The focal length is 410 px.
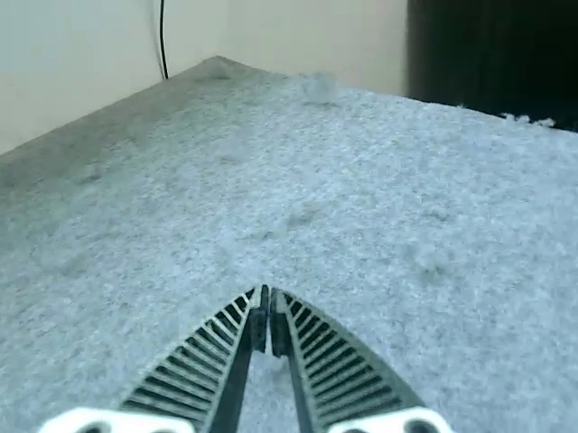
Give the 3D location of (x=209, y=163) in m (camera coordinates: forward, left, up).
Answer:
(0.329, 0.072, 0.043)

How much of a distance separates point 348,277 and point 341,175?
3.81 inches

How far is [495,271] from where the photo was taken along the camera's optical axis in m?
0.220

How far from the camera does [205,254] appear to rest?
0.828ft

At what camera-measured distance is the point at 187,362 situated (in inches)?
3.65

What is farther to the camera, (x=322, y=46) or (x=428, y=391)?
(x=322, y=46)

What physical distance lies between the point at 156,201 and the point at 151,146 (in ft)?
0.268

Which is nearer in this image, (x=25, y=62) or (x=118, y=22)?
(x=25, y=62)

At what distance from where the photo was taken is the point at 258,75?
0.454 meters

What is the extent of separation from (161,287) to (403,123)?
23.5 cm

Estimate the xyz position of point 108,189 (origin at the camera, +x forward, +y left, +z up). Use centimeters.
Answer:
(31.4, 14.6, 2.1)

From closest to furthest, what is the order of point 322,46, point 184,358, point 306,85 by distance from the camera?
point 184,358 → point 306,85 → point 322,46

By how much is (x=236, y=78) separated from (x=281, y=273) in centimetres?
29.5

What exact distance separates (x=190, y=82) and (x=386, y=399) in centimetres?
43.8

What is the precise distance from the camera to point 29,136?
1.352ft

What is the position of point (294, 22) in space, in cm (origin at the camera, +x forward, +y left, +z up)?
(63.1, 0.6, 30.1)

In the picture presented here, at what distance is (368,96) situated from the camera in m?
0.387

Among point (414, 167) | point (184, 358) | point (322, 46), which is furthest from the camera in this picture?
point (322, 46)

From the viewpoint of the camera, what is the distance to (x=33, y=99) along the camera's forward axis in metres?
0.408

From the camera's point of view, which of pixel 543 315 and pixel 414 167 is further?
pixel 414 167

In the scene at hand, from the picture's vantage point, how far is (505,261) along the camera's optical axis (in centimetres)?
22.5

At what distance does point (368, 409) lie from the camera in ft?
0.265

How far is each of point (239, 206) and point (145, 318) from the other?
0.325 ft
